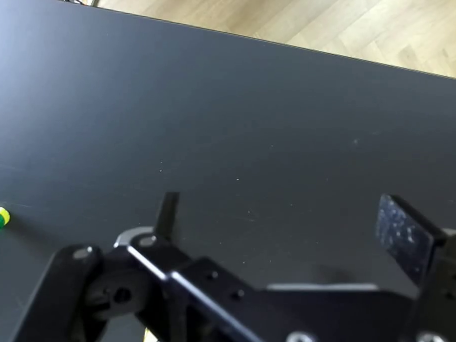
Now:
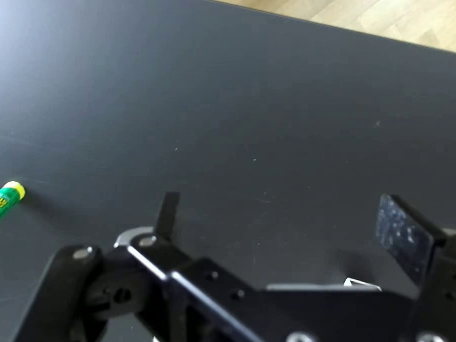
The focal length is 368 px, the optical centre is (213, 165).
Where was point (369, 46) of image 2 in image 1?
[347, 67]
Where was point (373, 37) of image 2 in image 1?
[351, 59]
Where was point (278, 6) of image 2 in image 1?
[261, 25]
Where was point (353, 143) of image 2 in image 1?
[336, 162]
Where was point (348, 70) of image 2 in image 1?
[328, 91]
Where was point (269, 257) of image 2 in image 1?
[257, 275]
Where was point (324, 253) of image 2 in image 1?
[312, 269]
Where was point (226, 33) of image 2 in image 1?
[208, 57]
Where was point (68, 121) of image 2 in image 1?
[53, 145]
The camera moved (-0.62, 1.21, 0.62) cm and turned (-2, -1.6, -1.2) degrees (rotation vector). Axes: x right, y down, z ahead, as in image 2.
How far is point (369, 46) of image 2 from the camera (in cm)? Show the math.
Same point in image 1: (347, 67)
Lens distortion: small
Corrected for the turn = (347, 67) rotated by (2, 1.6, 1.2) degrees = (362, 55)
Disparity in y = 55 - 46 = 9 px, too small to triangulate
Depth ~ 52.3 cm
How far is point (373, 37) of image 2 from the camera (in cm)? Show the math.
Same point in image 1: (351, 59)
Lens distortion: small
Corrected for the turn = (351, 59) rotated by (2, 1.6, 1.2) degrees = (367, 47)
Disparity in y = 47 - 37 = 10 px
Pixels from centre = 47 - 165 = -118 px
Depth = (focal length * move down - pixels from centre * move ahead) / disparity = (368 * 1.21 - (-118) * 0.62) / 10 = (445.28 - (-73.16)) / 10 = 518.44 / 10 = 51.8 cm
